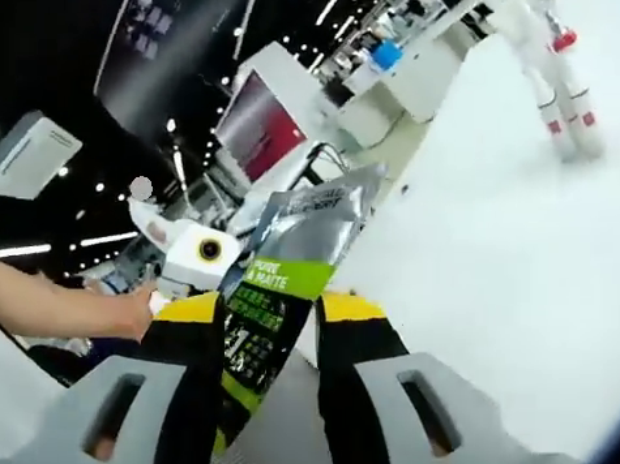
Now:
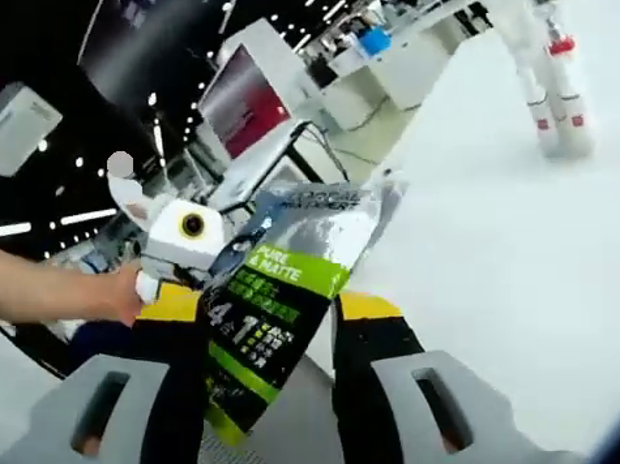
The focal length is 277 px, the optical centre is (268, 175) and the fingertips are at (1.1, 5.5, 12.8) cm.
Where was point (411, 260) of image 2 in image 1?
[424, 274]
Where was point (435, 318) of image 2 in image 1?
[441, 331]
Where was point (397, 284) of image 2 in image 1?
[409, 300]
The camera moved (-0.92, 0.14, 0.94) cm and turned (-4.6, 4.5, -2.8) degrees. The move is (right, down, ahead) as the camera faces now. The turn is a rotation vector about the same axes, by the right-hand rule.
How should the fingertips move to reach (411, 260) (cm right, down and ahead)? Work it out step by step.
Match in image 1: (424, 274)
Lens distortion: too large to triangulate
Depth ≈ 30.2 cm
Right of the camera ≈ 17.9 cm
Down from the camera ≈ 10.6 cm
From the fingertips = (right, down, depth) − fingertips = (17.9, 10.6, 30.2) − (1.1, 5.5, 12.8) = (16.8, 5.1, 17.4) cm
Is that point where the fingertips would close? no
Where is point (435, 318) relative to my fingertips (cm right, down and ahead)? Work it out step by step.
Match in image 1: (441, 331)
Lens distortion: too large to triangulate
Depth ≈ 20.8 cm
Right of the camera ≈ 16.3 cm
Down from the camera ≈ 14.1 cm
From the fingertips = (right, down, depth) − fingertips = (16.3, 14.1, 20.8) − (1.1, 5.5, 12.8) = (15.2, 8.6, 8.0) cm
Is that point where the fingertips would close? no
